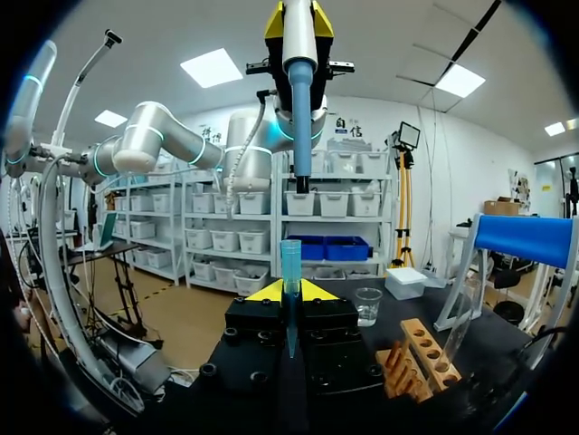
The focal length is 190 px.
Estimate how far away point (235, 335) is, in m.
0.072
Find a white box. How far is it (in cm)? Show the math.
Position in the image: (300, 203)
Opposite edges: (287, 203), (313, 203)
Apparent size = 313 - 287 = 26 px
Actual size ≈ 24.9 cm
Depth = focal length · actual size / apparent size = 190 · 24.9 / 26 = 182.0 cm
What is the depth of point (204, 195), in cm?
204.7
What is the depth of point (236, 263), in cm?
222.7
